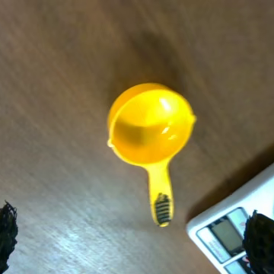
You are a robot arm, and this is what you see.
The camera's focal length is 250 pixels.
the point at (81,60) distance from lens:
19.0 centimeters.
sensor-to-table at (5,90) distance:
18.5 centimeters.
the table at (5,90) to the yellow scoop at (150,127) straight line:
11.9 centimeters.
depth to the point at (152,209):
24.5 centimeters.
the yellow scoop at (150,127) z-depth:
21.7 centimeters.
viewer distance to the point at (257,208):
25.8 centimeters.
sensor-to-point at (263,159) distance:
26.7 centimeters.
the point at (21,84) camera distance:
18.6 centimeters.
